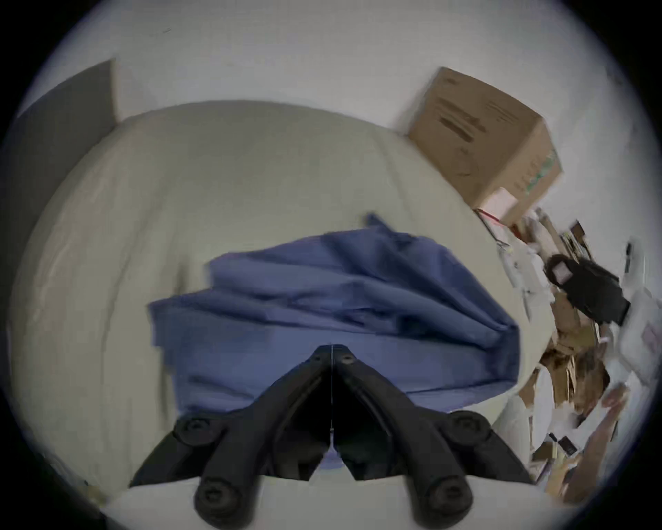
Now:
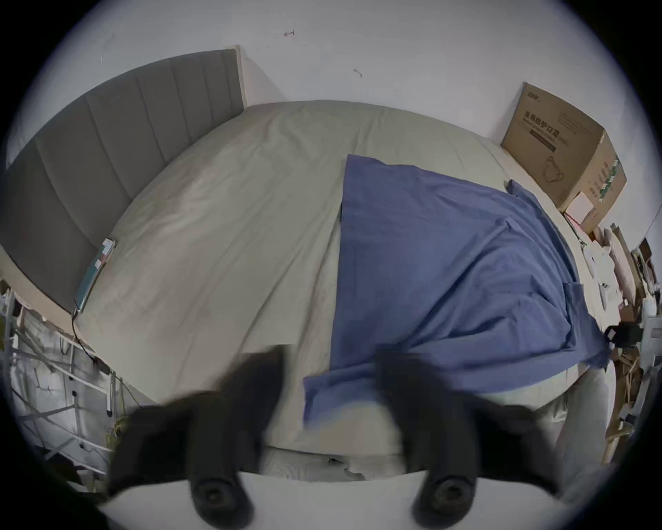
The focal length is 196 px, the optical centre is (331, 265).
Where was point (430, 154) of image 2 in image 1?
[273, 162]
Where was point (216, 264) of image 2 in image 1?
out of view
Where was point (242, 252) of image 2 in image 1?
out of view
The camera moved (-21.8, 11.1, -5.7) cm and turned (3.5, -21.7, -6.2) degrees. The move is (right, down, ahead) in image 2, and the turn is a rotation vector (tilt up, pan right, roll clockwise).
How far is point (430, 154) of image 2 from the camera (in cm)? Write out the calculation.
Match in image 1: (273, 162)
Lens distortion: too large to triangulate
Estimated depth: about 42.1 cm
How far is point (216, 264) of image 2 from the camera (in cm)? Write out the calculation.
Match in image 1: out of view, so can't triangulate
Estimated depth: about 21.6 cm
